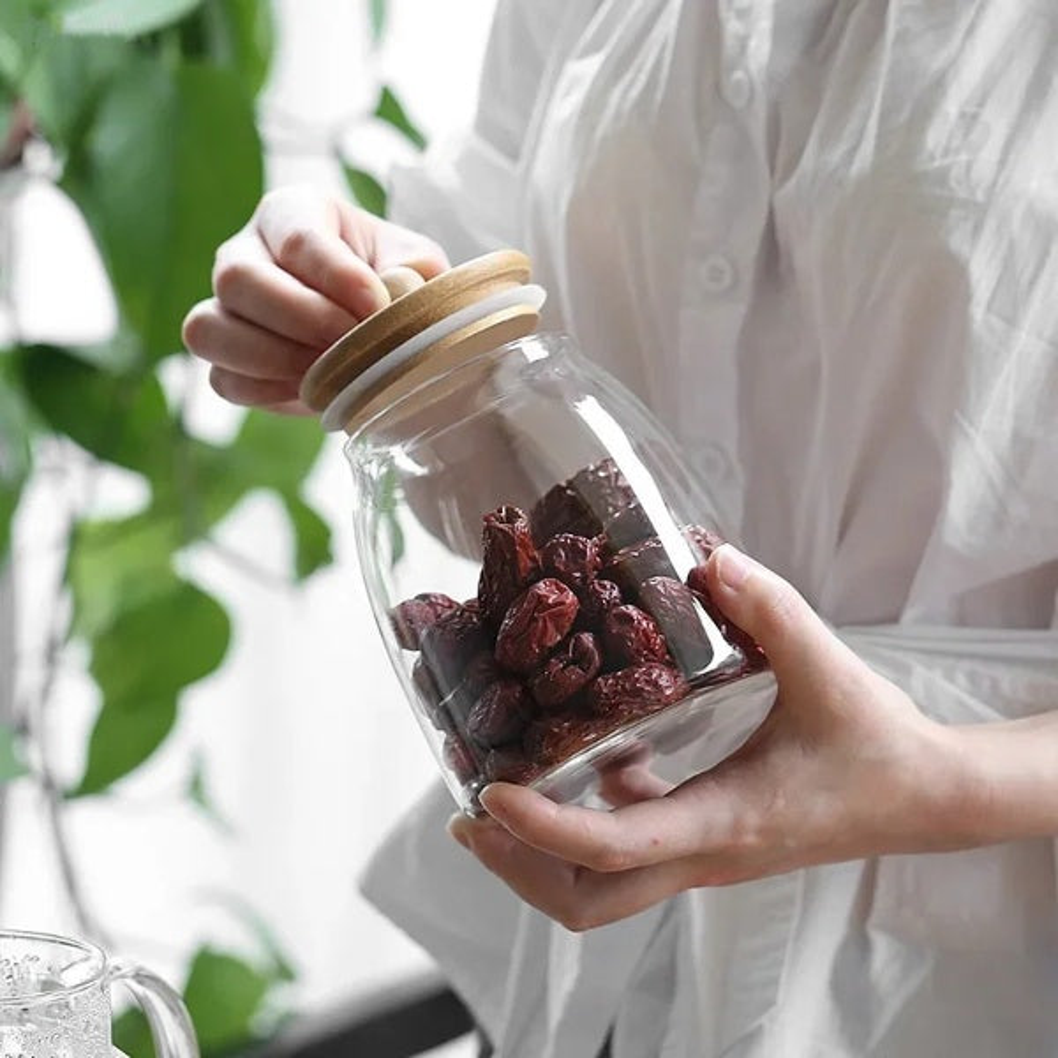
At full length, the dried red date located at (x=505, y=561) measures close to 1.3in.
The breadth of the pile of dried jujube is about 3.6in.
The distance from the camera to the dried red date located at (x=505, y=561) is 29.5in.
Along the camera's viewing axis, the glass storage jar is 29.6in out.
